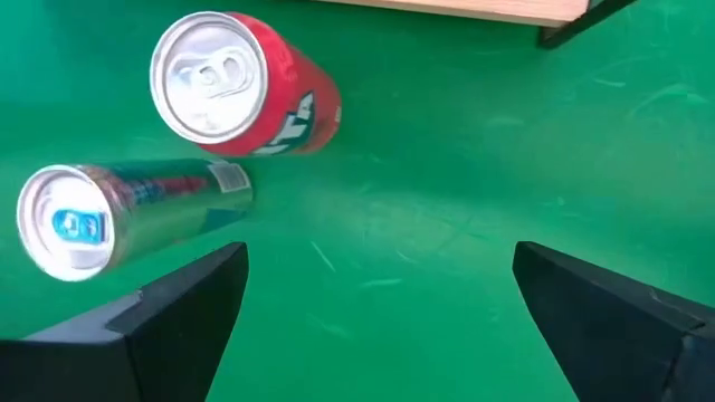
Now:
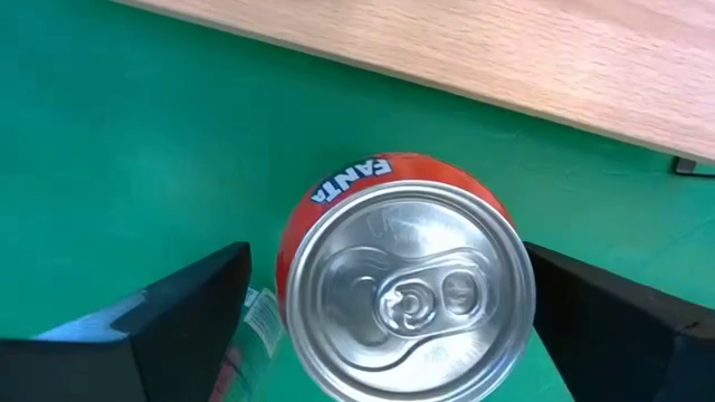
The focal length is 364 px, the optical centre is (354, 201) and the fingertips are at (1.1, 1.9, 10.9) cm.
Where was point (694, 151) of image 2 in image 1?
[503, 10]
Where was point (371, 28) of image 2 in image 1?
out of view
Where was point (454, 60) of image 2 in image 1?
out of view
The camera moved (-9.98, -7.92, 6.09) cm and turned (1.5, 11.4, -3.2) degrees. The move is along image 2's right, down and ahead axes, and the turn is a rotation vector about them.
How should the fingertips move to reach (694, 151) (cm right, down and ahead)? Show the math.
Match in image 1: (503, 10)
Lens distortion: small
With the camera's turn undone = (503, 10) rotated by (-1.5, -11.4, 3.2) degrees = (432, 39)
Parallax in x = 432 − 694 = -262 px
Pixels from centre = 432 − 354 = 78 px
Depth = (focal length × move right − pixels from centre × move ahead) / parallax = (364 × (-9.98) − 78 × 6.09) / (-262) = (-3632.72 − 475.02) / (-262) = -4107.74 / (-262) = 15.7 cm
Right of the camera ≈ 14.9 cm
Down from the camera ≈ -2.2 cm
Offset = (right, down, depth) − fingertips = (14.9, -2.2, 15.7) − (1.1, 1.9, 10.9) = (13.8, -4.1, 4.8) cm
Between the fingers? no
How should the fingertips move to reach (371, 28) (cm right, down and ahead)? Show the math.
Match in image 1: out of view, so can't triangulate
Depth ≈ 14.6 cm
Right of the camera = (x − centre x) × depth / focal length = (371 − 354) × 14.6 / 364 = 0.7 cm
Down from the camera = (y − centre y) × depth / focal length = (28 − 201) × 14.6 / 364 = -6.9 cm
Offset = (right, down, depth) − fingertips = (0.7, -6.9, 14.6) − (1.1, 1.9, 10.9) = (-0.4, -8.8, 3.7) cm
Between the fingers? no
